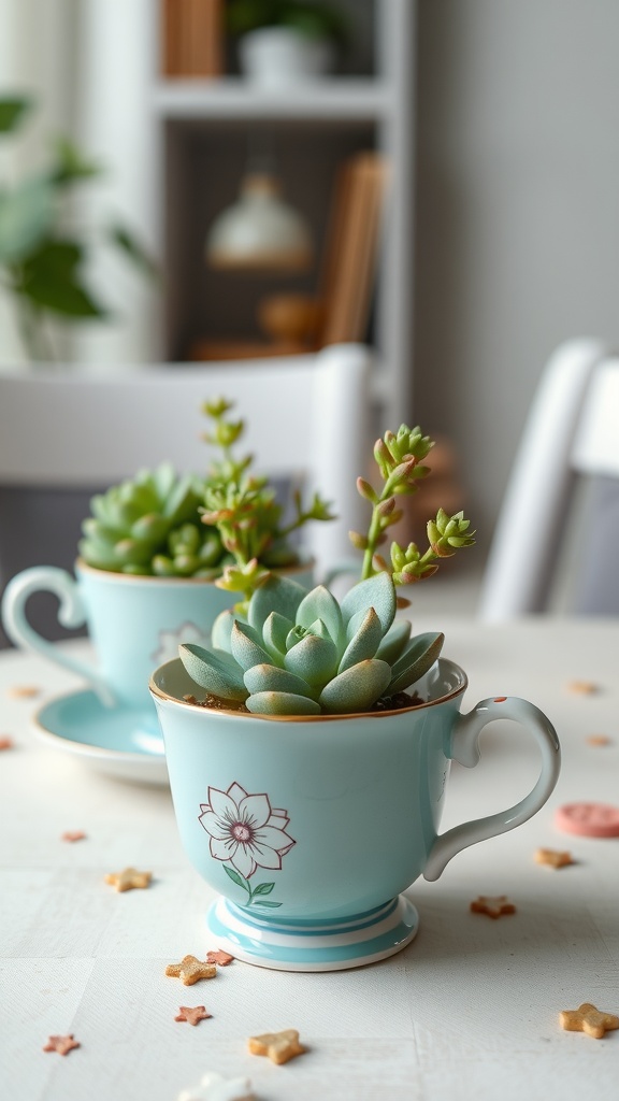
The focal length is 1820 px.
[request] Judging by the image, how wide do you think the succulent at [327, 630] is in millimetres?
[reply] approx. 77 mm
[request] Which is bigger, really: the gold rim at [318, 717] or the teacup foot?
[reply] the gold rim
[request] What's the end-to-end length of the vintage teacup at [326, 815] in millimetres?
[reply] approx. 105 mm
